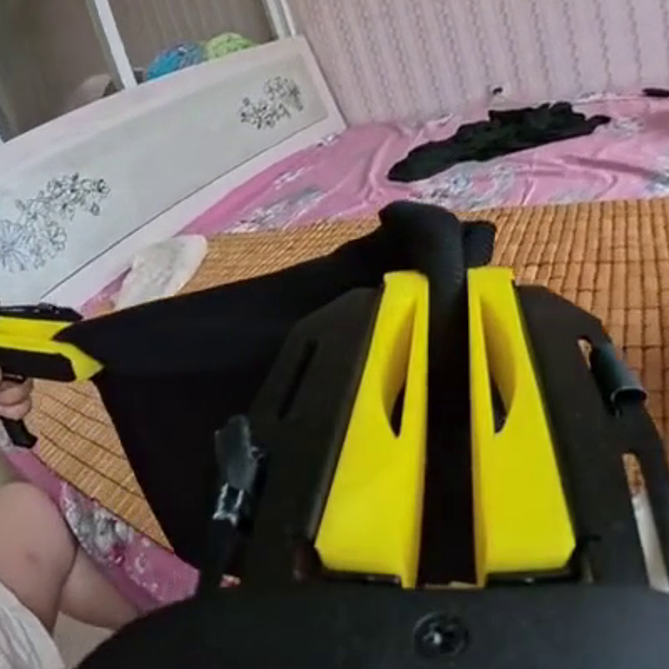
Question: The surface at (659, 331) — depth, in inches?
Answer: roughly 20in

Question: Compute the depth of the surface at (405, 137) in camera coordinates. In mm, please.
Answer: roughly 1810mm

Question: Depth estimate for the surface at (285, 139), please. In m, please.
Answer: roughly 2.09m

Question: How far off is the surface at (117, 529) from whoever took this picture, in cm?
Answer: roughly 69cm

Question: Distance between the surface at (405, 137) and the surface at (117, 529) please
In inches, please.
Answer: roughly 67in

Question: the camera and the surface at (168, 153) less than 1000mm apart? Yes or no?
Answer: no

